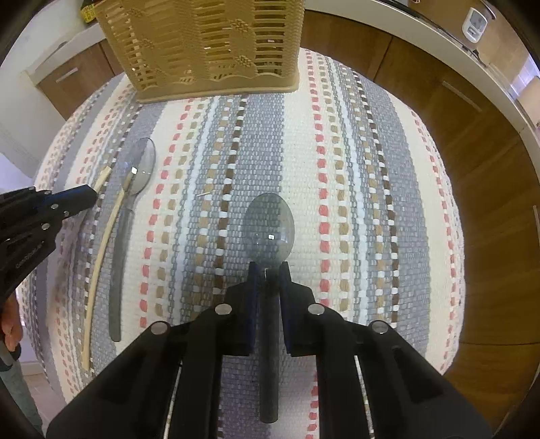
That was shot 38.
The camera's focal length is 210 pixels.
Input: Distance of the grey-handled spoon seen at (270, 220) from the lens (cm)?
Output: 13.8 cm
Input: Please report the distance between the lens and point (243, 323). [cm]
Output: 7.7 cm
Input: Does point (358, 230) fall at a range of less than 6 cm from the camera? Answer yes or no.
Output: no
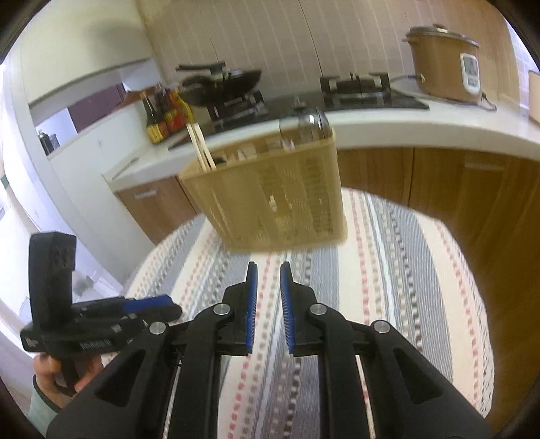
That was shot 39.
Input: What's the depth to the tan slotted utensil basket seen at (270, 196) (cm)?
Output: 22.6 cm
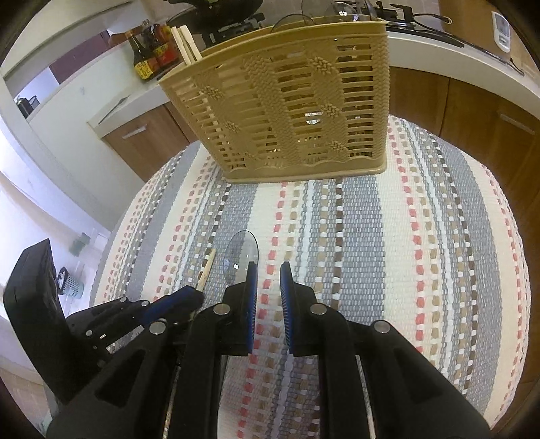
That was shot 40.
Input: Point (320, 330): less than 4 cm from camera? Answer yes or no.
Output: no
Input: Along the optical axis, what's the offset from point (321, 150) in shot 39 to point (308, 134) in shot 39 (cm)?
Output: 5.2 cm
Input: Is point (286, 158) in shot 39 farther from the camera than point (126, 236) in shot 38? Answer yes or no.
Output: yes
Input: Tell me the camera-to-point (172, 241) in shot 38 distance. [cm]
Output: 13.4 cm
